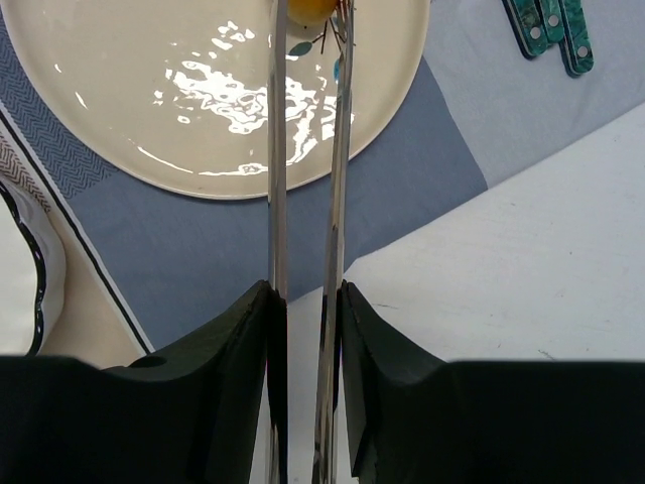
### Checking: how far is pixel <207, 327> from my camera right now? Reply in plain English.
The distance between the lens and pixel <207, 327> is 99 millimetres.

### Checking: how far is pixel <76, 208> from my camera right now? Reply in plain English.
The distance between the lens and pixel <76, 208> is 206 millimetres.

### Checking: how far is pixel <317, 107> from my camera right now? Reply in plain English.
The distance between the lens and pixel <317, 107> is 209 millimetres.

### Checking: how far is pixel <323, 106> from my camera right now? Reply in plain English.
The distance between the lens and pixel <323, 106> is 209 millimetres.

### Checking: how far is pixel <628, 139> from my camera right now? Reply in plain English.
The distance between the lens and pixel <628, 139> is 240 millimetres.

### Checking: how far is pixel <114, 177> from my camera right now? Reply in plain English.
The distance between the lens and pixel <114, 177> is 207 millimetres.

